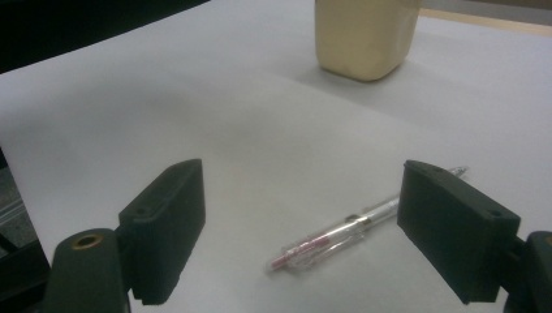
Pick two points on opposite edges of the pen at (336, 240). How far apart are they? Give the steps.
Actual size ≈ 1.5 cm
Edges: (329, 226), (341, 250)
Size in the image = √((341 − 329)² + (250 − 226)²) = 27 px
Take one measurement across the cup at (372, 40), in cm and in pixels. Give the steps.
Actual size ≈ 9.8 cm
Edges: (315, 40), (412, 40)
Size in the image = 412 − 315 = 97 px
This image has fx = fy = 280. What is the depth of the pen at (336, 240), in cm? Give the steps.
Distance from the camera = focal length × actual size / size in the image = 280 × 1.5 / 27 = 15.6 cm
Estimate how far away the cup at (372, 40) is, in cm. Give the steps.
Distance from the camera = focal length × actual size / size in the image = 280 × 9.8 / 97 = 28.3 cm
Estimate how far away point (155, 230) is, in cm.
6.5
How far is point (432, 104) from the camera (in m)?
0.257
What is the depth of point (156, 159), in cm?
23.9
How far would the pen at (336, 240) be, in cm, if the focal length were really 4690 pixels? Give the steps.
Distance from the camera = focal length × actual size / size in the image = 4690 × 1.5 / 27 = 260.6 cm
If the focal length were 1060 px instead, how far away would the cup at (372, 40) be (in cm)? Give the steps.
Distance from the camera = focal length × actual size / size in the image = 1060 × 9.8 / 97 = 107.1 cm
